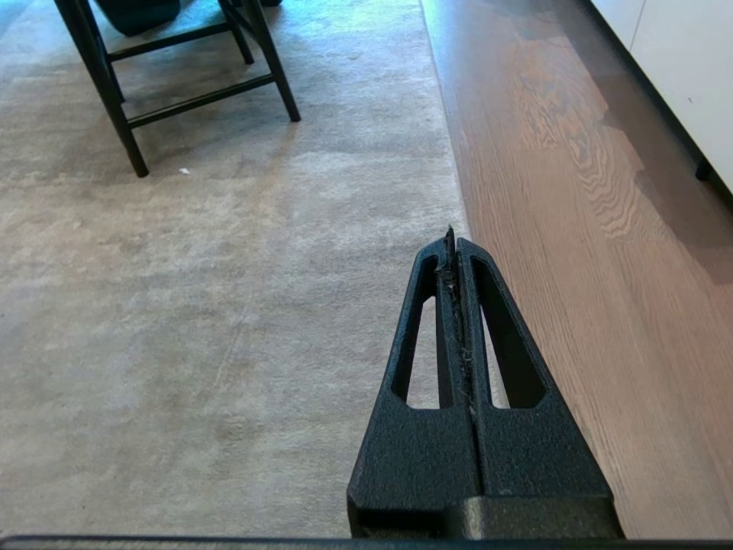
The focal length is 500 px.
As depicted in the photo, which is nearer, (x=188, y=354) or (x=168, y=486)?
(x=168, y=486)

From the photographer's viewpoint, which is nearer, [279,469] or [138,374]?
[279,469]

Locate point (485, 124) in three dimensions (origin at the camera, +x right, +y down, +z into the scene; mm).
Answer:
(306, -382, 1242)

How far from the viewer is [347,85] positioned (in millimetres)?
1415

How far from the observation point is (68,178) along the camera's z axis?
128.1 cm

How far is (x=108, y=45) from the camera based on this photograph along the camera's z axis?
168.3 cm

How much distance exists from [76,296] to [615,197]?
1.139m

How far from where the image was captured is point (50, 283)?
3.486 feet

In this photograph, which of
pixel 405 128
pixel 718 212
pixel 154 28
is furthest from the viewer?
pixel 154 28

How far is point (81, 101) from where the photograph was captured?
4.955ft

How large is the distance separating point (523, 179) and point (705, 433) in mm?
630

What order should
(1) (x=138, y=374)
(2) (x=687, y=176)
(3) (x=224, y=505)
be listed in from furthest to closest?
(2) (x=687, y=176), (1) (x=138, y=374), (3) (x=224, y=505)

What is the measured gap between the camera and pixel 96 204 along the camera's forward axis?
1205 millimetres

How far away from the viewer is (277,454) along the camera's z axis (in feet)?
2.536

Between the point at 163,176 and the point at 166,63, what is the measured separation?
577mm

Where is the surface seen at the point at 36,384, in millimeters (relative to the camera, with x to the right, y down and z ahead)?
(-577, 193, 910)

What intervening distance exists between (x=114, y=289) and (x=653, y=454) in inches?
40.07

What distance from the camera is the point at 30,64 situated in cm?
168.6

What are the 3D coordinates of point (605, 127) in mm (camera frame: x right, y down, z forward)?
(599, -368, 1188)

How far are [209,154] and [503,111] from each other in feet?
2.498

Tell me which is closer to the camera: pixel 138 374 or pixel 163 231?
pixel 138 374

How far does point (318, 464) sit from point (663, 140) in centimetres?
107.4

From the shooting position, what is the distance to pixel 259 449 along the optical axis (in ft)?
2.560
